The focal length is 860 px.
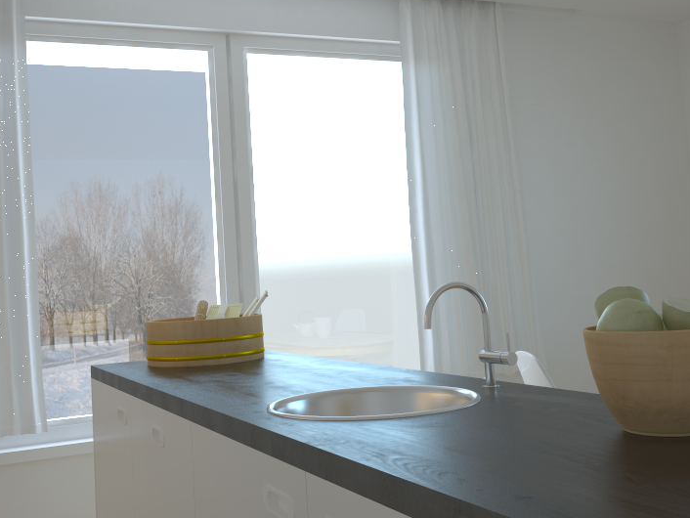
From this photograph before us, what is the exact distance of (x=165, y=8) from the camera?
4118mm

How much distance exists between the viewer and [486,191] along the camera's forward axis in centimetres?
481

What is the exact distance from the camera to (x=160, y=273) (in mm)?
4148

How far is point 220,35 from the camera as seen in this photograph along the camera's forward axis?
14.1 ft

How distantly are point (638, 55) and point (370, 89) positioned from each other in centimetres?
191

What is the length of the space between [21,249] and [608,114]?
3526 millimetres

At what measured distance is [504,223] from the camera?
15.9 feet

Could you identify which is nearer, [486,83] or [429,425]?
[429,425]

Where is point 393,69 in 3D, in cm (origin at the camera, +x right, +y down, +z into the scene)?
(27, -105, 477)

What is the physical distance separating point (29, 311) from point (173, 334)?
1.37m

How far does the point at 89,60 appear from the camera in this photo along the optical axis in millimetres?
4039

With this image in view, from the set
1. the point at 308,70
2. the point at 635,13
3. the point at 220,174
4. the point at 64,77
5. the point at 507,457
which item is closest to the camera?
the point at 507,457

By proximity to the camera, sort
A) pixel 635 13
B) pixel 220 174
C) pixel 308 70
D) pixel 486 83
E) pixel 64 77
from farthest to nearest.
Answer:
pixel 635 13 > pixel 486 83 > pixel 308 70 > pixel 220 174 > pixel 64 77

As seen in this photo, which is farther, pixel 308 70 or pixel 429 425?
pixel 308 70

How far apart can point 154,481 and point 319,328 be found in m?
2.40

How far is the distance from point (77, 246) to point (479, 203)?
2.14 m

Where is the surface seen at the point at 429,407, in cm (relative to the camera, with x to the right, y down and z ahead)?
(17, 30, 179)

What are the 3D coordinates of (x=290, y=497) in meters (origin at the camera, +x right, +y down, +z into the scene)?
(-0.08, 0.36, 1.34)

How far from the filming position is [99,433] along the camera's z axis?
9.16ft

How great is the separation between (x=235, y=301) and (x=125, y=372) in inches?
68.0

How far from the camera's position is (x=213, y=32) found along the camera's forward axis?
428 cm

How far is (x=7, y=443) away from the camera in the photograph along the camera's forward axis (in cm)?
378

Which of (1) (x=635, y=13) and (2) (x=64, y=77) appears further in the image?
(1) (x=635, y=13)
